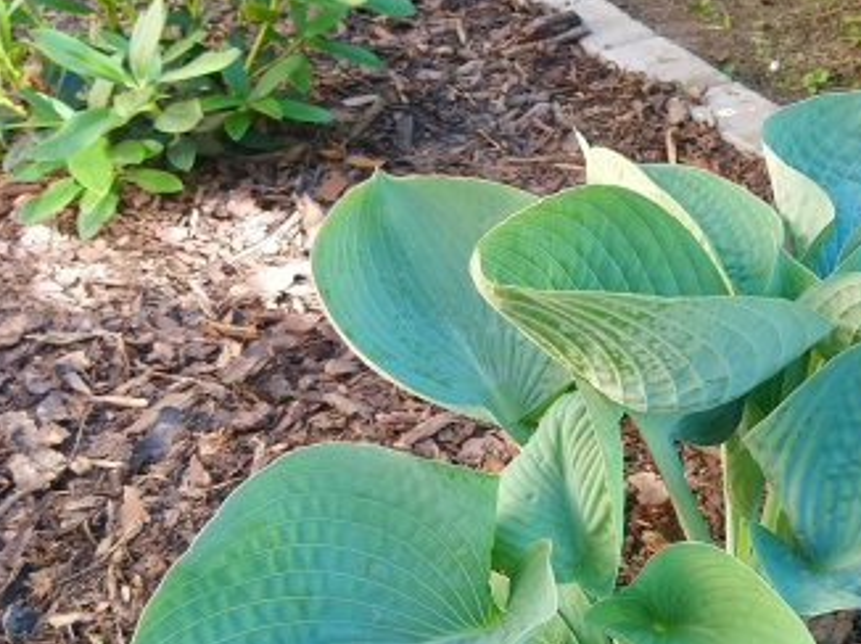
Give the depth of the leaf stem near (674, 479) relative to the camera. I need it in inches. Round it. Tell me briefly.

The depth of the leaf stem near (674, 479) is 31 inches.

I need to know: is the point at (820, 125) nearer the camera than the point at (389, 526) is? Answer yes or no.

No.

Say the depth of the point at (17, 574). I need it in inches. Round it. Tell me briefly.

The depth of the point at (17, 574) is 42 inches.

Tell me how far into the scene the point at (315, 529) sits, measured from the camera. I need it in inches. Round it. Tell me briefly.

In this image, the depth of the point at (315, 529) is roughly 27 inches.

